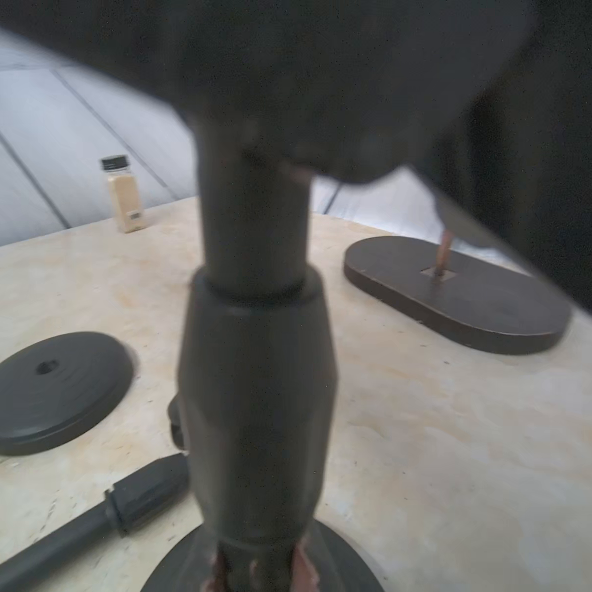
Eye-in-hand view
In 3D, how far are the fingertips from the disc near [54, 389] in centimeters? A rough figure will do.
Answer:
20 centimetres
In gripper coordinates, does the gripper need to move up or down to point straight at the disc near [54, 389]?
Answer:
down
